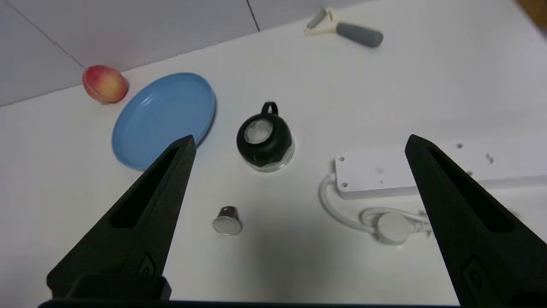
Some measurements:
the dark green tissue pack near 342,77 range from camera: Not in frame.
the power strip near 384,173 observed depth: 305 millimetres.
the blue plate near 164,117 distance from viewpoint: 507 millimetres.
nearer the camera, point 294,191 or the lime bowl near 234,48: Lime bowl not visible.
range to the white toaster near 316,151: White toaster not found.
